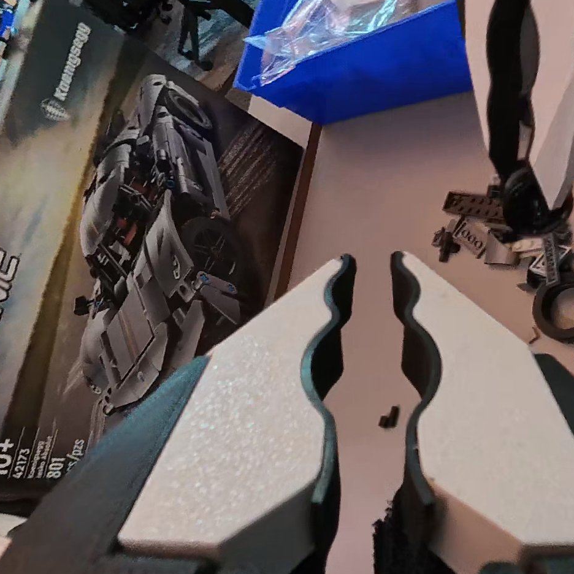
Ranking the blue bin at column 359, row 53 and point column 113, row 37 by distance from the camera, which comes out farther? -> Of the blue bin at column 359, row 53 and point column 113, row 37, the one farther from the camera is point column 113, row 37.
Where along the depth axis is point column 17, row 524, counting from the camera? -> The camera sees point column 17, row 524 at a depth of 40.0 cm.
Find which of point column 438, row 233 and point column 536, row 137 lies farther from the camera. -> From the camera's viewpoint, the farther of point column 438, row 233 and point column 536, row 137 is point column 438, row 233.
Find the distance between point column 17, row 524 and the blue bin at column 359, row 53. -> A straight line from point column 17, row 524 to the blue bin at column 359, row 53 would be 43.8 cm long.
